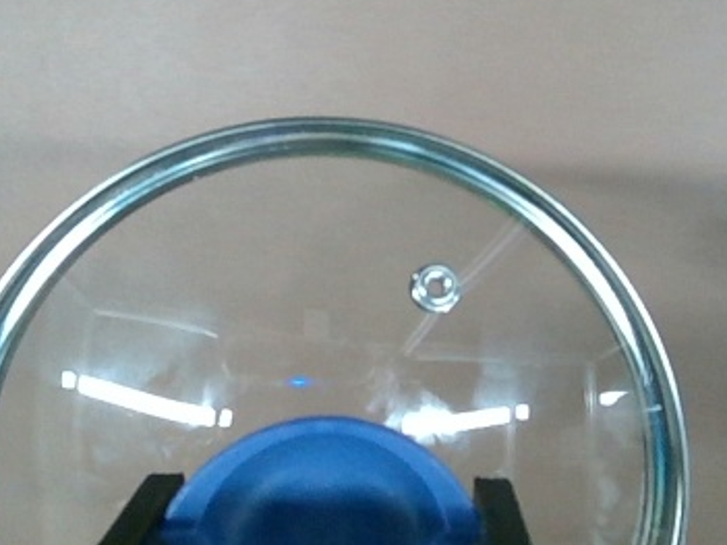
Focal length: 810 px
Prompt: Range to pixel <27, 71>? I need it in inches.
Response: ~14.9 in

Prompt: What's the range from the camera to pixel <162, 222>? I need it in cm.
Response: ~36.0 cm

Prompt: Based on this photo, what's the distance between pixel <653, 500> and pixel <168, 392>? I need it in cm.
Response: ~23.0 cm

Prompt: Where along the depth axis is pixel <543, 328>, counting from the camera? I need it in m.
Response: ~0.353 m

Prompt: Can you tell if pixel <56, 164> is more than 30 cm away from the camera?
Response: yep

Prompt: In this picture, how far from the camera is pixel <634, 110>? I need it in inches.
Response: ~14.2 in

